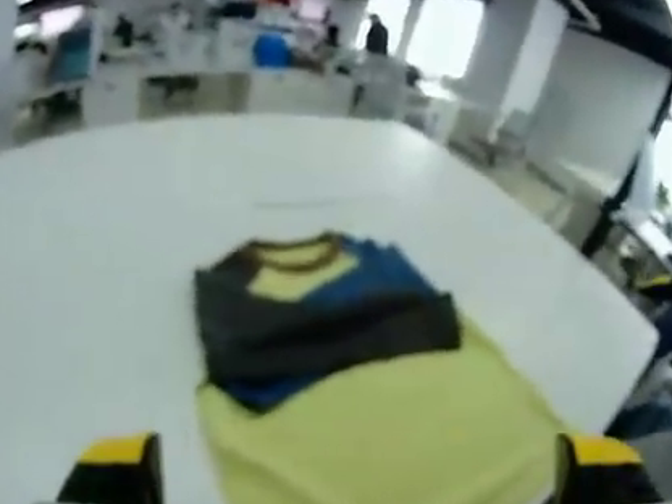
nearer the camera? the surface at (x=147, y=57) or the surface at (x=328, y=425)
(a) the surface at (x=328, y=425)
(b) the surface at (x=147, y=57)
(a)
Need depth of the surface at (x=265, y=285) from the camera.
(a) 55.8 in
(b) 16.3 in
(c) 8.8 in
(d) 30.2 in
(b)
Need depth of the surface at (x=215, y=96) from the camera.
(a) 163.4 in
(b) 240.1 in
(a)
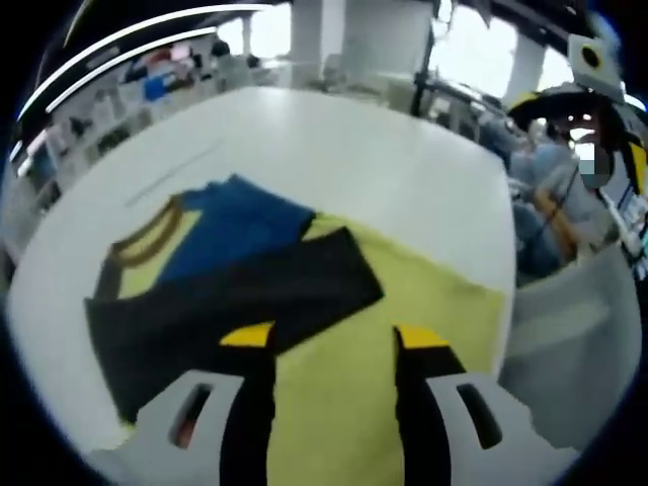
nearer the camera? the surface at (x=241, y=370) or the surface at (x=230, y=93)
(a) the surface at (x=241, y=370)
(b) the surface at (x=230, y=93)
(a)
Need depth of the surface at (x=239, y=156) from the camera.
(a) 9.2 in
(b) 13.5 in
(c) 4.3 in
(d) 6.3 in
(b)
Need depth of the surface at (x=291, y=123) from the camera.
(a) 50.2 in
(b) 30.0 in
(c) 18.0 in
(c)
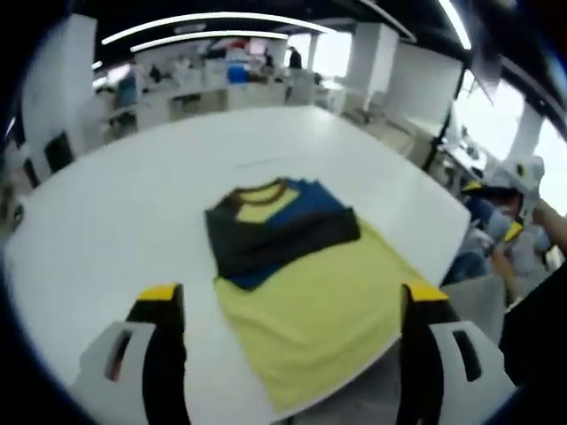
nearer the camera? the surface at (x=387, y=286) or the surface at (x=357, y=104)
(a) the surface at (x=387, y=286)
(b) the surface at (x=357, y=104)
(a)
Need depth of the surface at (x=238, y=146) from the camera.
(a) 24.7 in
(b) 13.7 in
(a)
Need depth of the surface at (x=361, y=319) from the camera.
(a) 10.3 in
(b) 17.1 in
(a)
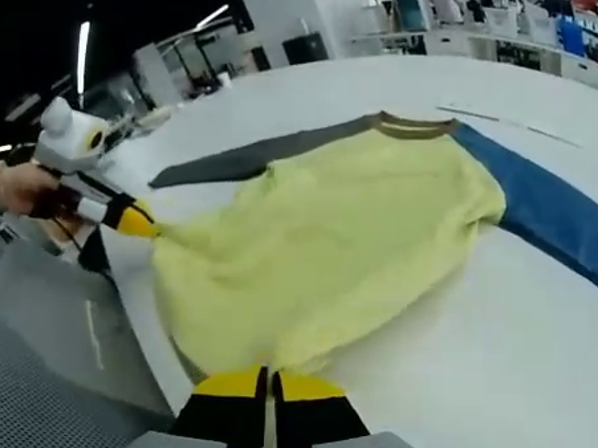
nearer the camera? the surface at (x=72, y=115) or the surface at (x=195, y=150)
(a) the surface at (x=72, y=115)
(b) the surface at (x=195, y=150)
(a)
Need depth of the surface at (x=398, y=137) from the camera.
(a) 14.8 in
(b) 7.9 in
(a)
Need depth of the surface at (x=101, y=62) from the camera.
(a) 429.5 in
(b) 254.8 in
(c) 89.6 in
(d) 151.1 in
(d)
